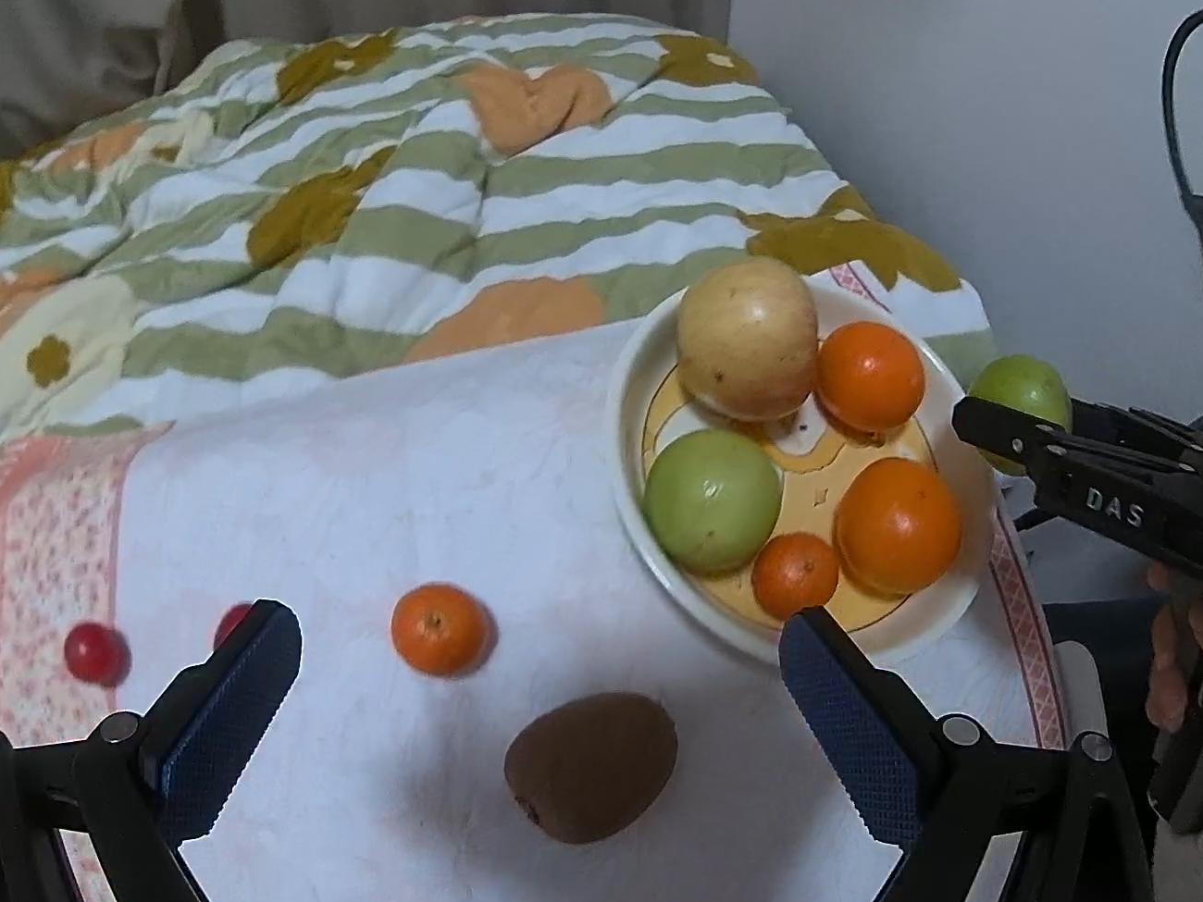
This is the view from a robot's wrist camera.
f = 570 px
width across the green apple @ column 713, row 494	0.052 metres
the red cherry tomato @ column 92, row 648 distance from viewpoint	0.191 metres
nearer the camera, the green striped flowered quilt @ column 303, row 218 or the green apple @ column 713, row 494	the green apple
